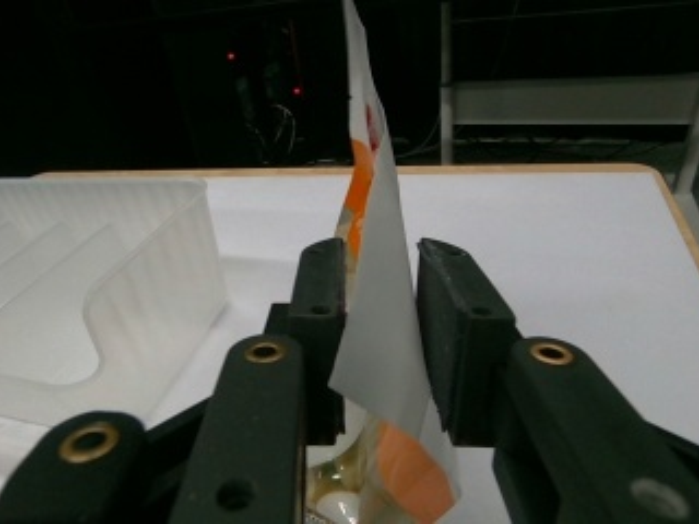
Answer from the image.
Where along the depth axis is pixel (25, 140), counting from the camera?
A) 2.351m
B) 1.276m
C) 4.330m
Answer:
B
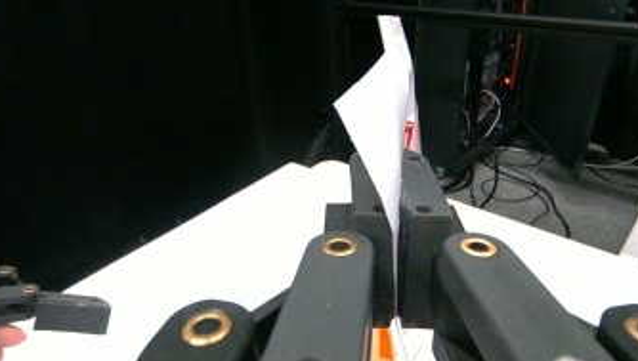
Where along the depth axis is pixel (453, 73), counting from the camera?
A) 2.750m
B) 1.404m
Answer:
B
